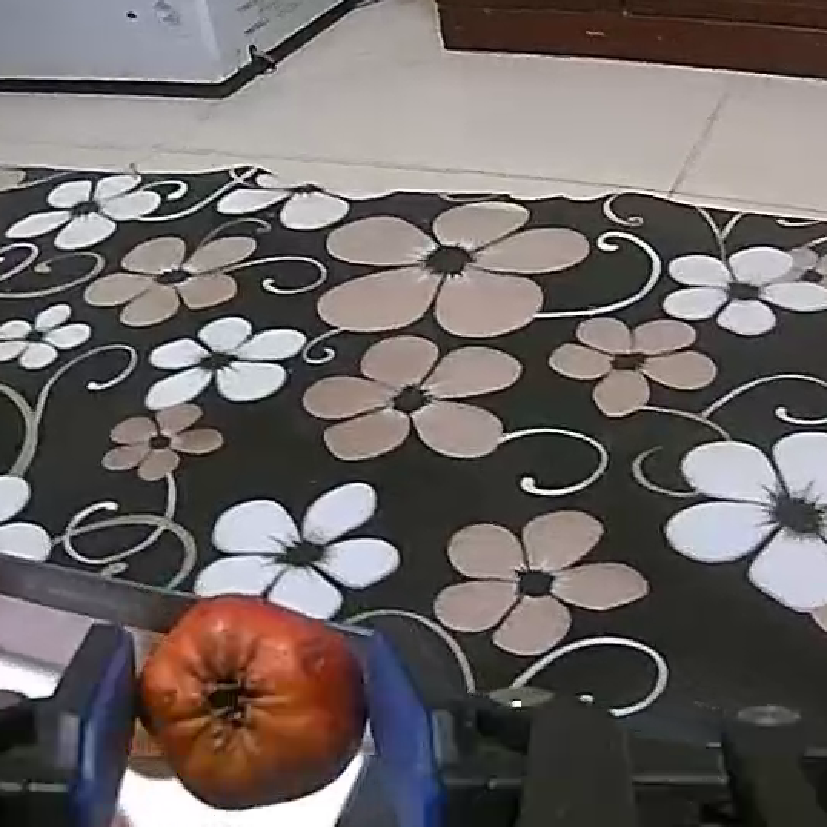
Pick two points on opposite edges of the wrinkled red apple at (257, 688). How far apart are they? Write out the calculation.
Actual size: about 2.6 cm
Opposite edges: (211, 806), (288, 610)
Size in pixels = sqrt((288 - 211)^2 + (806 - 610)^2) = 211 px
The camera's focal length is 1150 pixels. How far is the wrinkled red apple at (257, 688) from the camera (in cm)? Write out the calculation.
Depth = focal length * actual size / size in pixels = 1150 * 2.6 / 211 = 14.2 cm
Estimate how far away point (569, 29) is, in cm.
170.4
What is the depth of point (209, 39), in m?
1.826
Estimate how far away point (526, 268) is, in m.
0.424
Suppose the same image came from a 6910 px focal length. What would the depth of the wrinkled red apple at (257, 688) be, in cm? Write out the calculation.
Depth = focal length * actual size / size in pixels = 6910 * 2.6 / 211 = 85.1 cm
